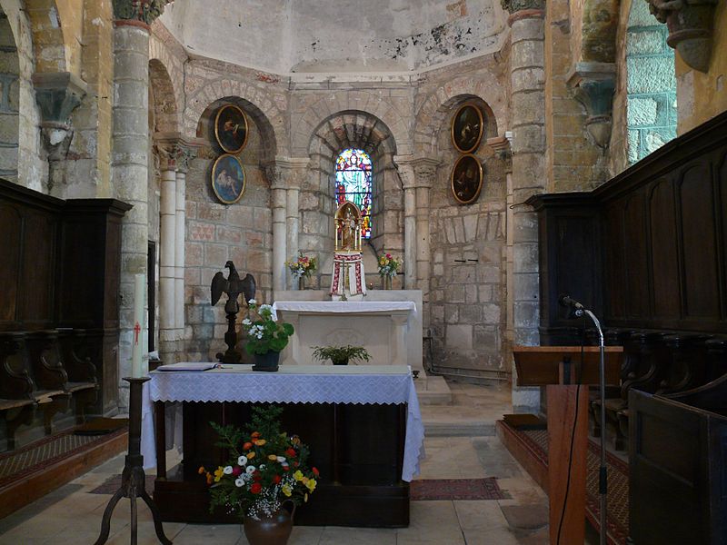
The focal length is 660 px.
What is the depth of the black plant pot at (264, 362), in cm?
470.7
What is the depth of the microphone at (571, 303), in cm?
357.6
